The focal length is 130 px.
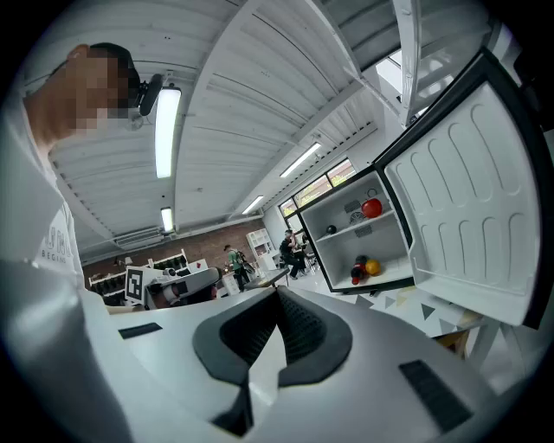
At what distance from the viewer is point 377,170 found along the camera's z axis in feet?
1.092

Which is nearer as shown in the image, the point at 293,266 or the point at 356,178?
the point at 356,178

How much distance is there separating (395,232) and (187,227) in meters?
4.740

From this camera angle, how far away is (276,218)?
4.778 metres

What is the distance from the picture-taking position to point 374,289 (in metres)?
0.438

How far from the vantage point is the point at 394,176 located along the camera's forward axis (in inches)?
11.22

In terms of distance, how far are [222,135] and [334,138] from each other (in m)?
2.753

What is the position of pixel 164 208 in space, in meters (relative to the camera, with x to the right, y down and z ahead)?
(-2.137, -0.237, 2.015)

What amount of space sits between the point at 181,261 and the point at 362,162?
5.773 metres

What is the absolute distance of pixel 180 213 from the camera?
9.786 feet

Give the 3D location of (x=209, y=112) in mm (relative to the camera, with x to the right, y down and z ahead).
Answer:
(-856, -1349, 1233)

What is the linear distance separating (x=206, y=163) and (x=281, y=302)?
257.2cm

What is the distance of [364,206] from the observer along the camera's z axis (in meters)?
0.448

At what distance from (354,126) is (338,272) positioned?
3.699 meters

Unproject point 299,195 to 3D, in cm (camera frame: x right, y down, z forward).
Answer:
(72.0, -90.6, 440.4)

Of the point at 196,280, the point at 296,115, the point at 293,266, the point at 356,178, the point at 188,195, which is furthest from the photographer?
the point at 293,266

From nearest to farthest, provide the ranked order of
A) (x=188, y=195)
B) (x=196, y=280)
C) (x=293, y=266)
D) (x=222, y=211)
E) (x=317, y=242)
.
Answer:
(x=196, y=280) → (x=317, y=242) → (x=188, y=195) → (x=293, y=266) → (x=222, y=211)

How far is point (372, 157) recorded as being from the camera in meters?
2.835

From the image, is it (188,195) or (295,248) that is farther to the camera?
(295,248)

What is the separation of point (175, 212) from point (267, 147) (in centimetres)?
253.0

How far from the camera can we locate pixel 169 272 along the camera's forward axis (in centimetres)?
21.5

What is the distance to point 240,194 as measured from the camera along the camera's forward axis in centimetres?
372.2

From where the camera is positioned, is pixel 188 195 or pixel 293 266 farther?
pixel 293 266
